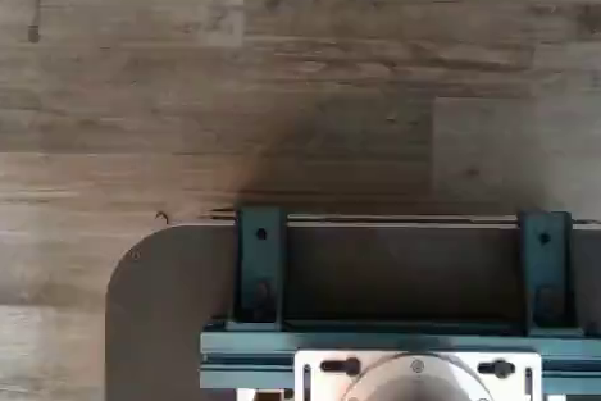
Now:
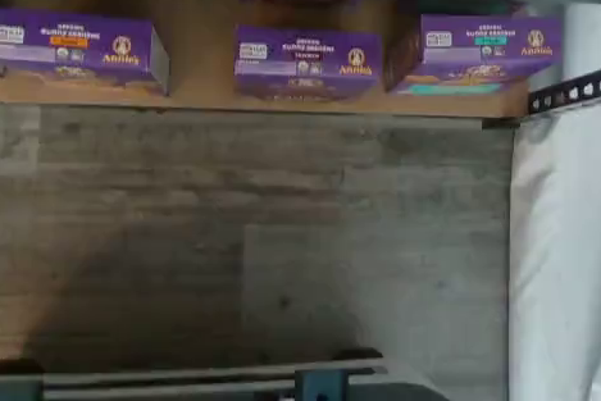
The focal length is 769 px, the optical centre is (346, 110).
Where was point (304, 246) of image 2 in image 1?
[492, 120]
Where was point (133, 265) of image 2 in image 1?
[331, 133]
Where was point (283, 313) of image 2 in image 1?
[472, 182]
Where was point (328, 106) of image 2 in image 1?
out of view
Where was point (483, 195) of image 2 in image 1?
out of view
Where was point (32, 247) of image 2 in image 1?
[240, 114]
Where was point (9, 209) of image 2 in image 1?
[219, 78]
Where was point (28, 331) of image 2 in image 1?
[239, 188]
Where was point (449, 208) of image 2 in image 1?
out of view
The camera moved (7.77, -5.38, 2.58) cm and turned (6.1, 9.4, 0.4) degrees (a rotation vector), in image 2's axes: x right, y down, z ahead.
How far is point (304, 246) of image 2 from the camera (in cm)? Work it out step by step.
Match in image 1: (492, 120)
Lens distortion: small
Corrected for the turn = (492, 120) rotated by (-6.1, -9.4, -0.4) degrees = (365, 201)
Disparity in x = 365 - 304 = 61 px
Pixels from centre = 365 - 346 = 19 px
Depth = (focal length * move right - pixels from centre * move ahead) / disparity = (769 * 7.77 - 19 * 2.58) / 61 = (5975.13 - 49.02) / 61 = 5926.11 / 61 = 97.1 cm
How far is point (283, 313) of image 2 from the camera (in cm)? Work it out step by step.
Match in image 1: (472, 182)
Lens distortion: small
Corrected for the turn = (472, 182) rotated by (-6.1, -9.4, -0.4) degrees = (346, 264)
Disparity in x = 346 - 283 = 63 px
Pixels from centre = 346 - 346 = 0 px
Depth = (focal length * move right - pixels from centre * move ahead) / disparity = (769 * 7.77 - 0 * 2.58) / 63 = (5975.13 - 0) / 63 = 5975.13 / 63 = 94.8 cm
